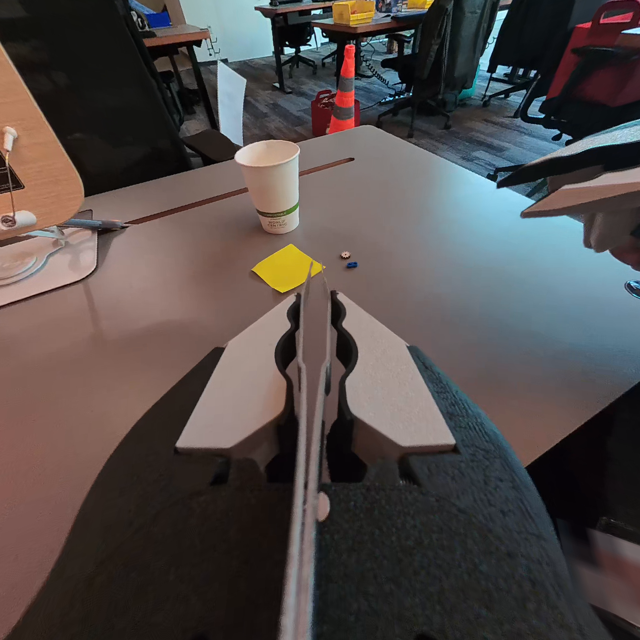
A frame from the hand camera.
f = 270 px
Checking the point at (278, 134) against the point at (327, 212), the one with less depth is the point at (327, 212).
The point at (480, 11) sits 1.87 m from the camera.
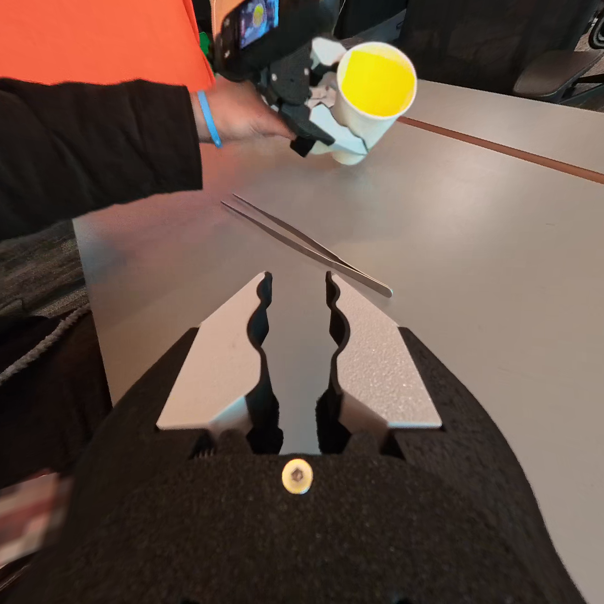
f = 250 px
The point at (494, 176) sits 0.34 m from the camera.
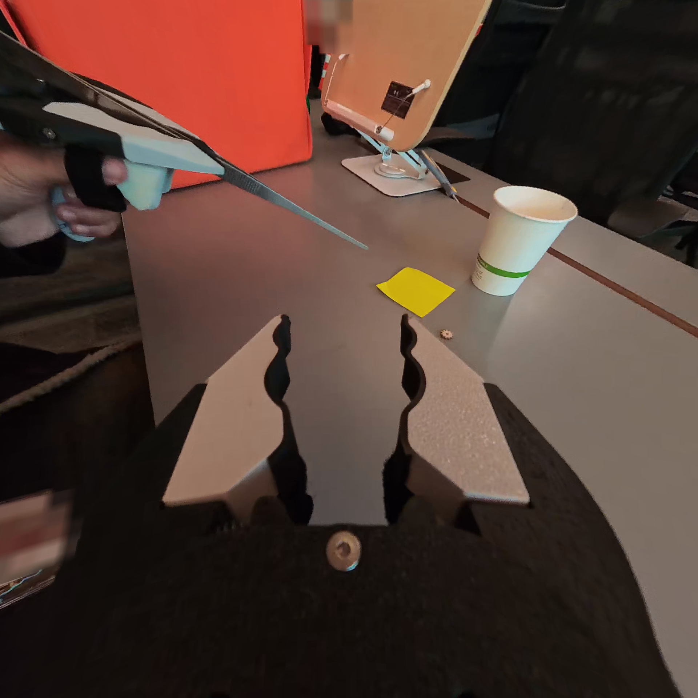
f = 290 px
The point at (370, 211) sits 0.54 m from the camera.
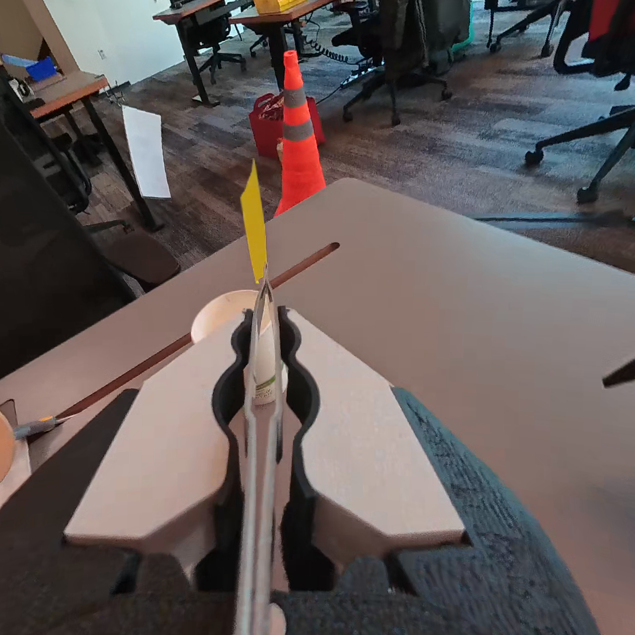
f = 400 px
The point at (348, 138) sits 2.70 m from the camera.
